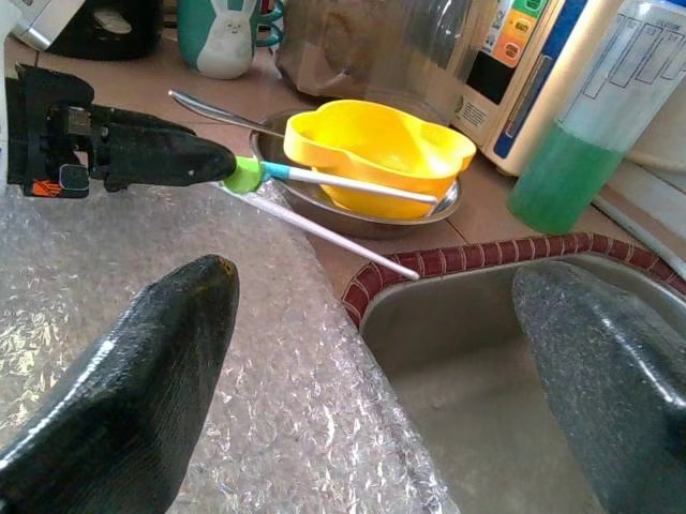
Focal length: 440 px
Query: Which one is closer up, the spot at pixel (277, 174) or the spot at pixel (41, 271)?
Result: the spot at pixel (41, 271)
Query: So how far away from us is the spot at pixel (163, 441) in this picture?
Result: 6.2 centimeters
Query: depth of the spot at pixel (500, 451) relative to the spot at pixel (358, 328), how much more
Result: 13.3 centimeters
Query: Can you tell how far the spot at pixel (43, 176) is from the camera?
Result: 19.5 centimeters
